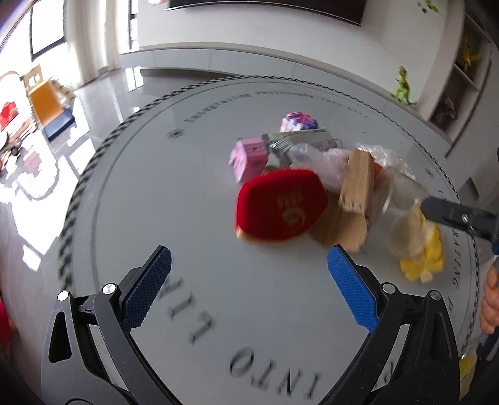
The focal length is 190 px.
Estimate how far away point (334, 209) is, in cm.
16.5
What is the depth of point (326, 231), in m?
0.171
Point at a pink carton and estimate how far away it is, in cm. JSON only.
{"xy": [249, 158], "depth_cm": 18.5}
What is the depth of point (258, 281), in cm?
15.0
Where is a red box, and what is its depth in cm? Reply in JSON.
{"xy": [280, 205], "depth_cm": 15.2}
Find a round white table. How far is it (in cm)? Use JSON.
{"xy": [174, 199], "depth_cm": 19.0}
